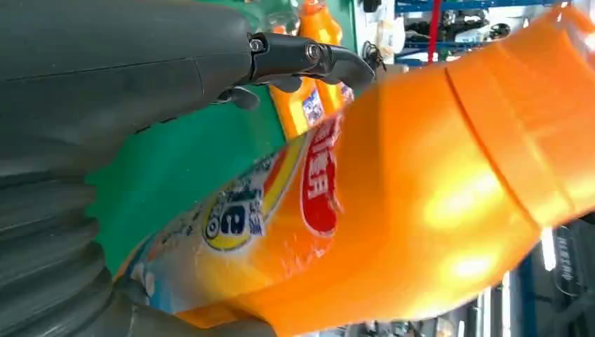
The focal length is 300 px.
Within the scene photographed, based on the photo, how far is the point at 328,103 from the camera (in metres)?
0.61

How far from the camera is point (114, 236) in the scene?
0.27 m

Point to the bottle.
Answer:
(420,196)

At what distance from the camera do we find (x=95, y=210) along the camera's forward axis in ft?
0.84
